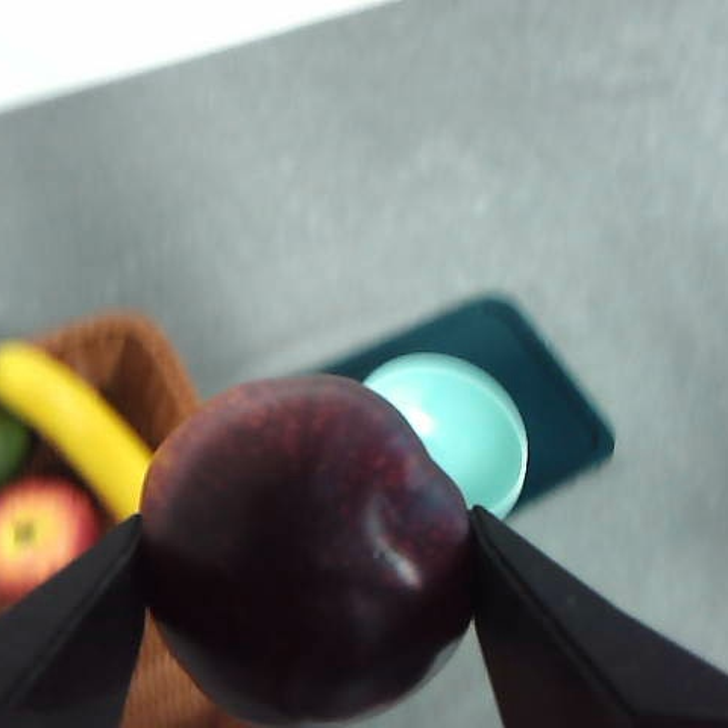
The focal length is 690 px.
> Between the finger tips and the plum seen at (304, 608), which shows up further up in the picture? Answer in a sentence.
In the picture, the finger tips appear further up.
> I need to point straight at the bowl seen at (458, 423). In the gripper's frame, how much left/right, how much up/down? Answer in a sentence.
The in-plane displacement from the gripper axis to the bowl seen at (458, 423) amounts to 10.5 cm to the right and 14.3 cm down.
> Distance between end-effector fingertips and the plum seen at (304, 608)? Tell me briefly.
Estimated at 2.9 cm.
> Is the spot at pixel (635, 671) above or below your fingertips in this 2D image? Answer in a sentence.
In the 2D image, the spot at pixel (635, 671) is below the fingertips.
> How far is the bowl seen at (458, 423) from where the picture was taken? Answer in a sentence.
The bowl seen at (458, 423) sits about 49.6 cm away.
